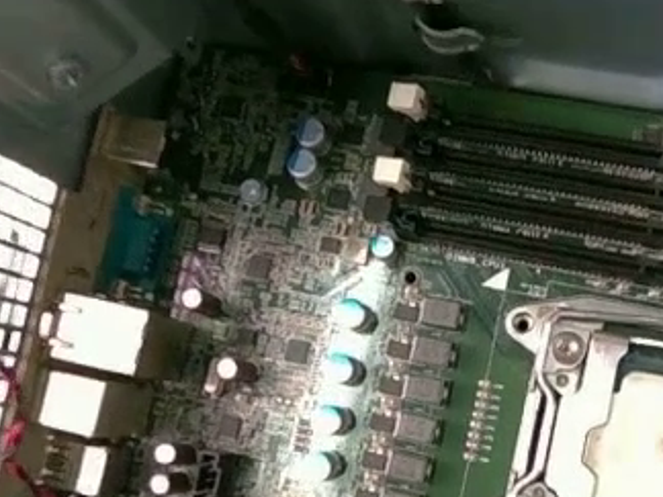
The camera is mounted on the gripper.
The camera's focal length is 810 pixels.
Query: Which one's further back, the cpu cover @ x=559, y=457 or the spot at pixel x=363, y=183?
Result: The spot at pixel x=363, y=183
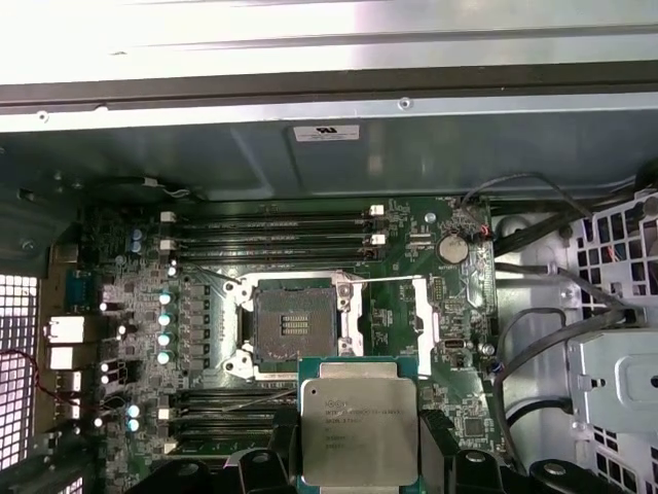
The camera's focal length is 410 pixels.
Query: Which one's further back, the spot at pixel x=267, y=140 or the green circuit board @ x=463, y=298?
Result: The green circuit board @ x=463, y=298
